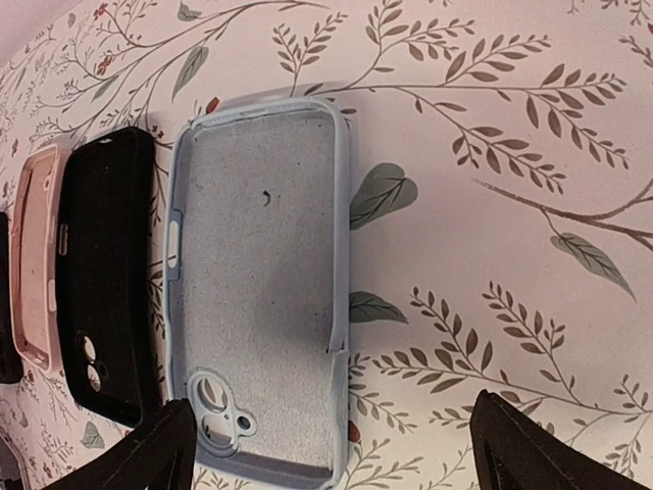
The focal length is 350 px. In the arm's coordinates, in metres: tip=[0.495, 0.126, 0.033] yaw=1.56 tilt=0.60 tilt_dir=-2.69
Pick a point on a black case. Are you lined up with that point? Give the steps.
Black case: pixel (107, 176)
Going straight down, the gripper lands at: (354, 393)
Offset right in the picture ≈ -0.129 m
Offset up in the picture ≈ 0.097 m
Picture right, in the arm's axes = (cos(yaw), sin(yaw)) = (cos(1.56), sin(1.56)) = (0.011, 1.000)
Picture up, in the arm's axes = (-sin(yaw), cos(yaw)) = (-1.000, 0.011)
Move = offset right × picture right + offset up × picture up = -0.129 × (0.011, 1.000) + 0.097 × (-1.000, 0.011) = (-0.098, -0.128) m
Goal = tip + move = (0.495, 0.126) + (-0.098, -0.128) = (0.397, -0.002) m
Distance to move = √((-0.098)² + (-0.128)²) = 0.161 m
Lined up (within 0.02 m)? 0.161 ≥ 0.02, so no
